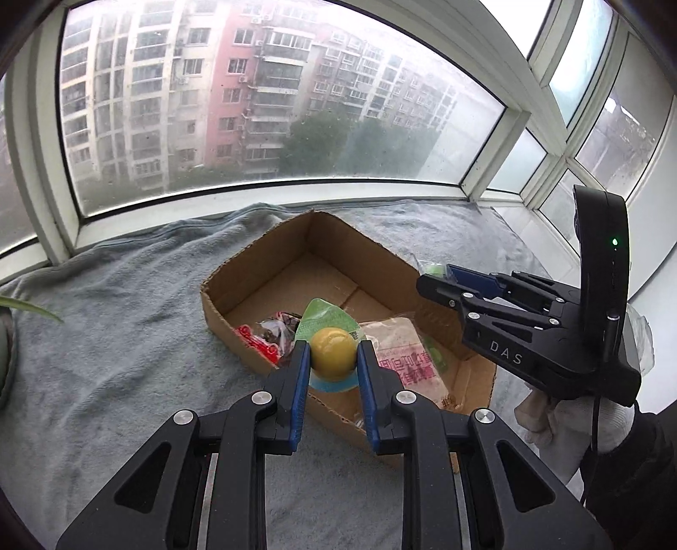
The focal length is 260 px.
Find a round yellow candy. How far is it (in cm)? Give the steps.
Pixel: (332, 346)
Opposite edges: (333, 327), (333, 381)
Apparent size = 381 − 327 = 54 px
Physical size ≈ 2.7 cm
Distance from the camera = focal length × physical size / apparent size = 260 × 2.7 / 54 = 13.0 cm
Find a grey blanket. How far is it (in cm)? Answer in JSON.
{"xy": [132, 356], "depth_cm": 17.7}
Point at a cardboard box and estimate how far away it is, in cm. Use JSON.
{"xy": [313, 254], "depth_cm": 31.6}
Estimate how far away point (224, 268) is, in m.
0.198
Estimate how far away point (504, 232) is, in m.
0.607
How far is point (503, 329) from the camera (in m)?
0.116
